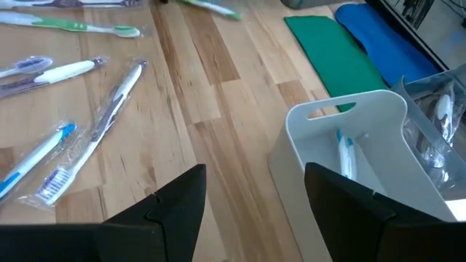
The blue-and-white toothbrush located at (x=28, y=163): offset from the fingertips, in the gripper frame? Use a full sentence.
It's 20.0 centimeters to the left, 4.6 centimeters down and 9.0 centimeters forward.
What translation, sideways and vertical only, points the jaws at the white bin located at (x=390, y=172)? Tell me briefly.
Just 15.8 centimeters to the right and 7.8 centimeters down.
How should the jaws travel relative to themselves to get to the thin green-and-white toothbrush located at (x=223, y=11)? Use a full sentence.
Move the gripper 3.3 centimeters to the left, 10.2 centimeters up and 31.5 centimeters forward.
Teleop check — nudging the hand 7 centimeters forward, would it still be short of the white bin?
Yes
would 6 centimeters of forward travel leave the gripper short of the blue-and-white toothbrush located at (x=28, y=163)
Yes
